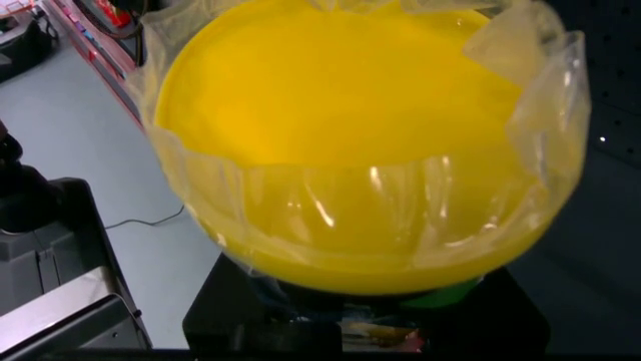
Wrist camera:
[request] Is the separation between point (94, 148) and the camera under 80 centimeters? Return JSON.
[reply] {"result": false}
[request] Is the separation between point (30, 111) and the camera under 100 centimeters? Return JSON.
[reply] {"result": false}
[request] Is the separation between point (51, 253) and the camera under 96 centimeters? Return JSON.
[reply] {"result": true}
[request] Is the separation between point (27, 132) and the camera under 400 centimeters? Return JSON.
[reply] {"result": true}
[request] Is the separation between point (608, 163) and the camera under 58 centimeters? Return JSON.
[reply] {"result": true}
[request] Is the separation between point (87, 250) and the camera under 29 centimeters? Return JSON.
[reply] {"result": false}
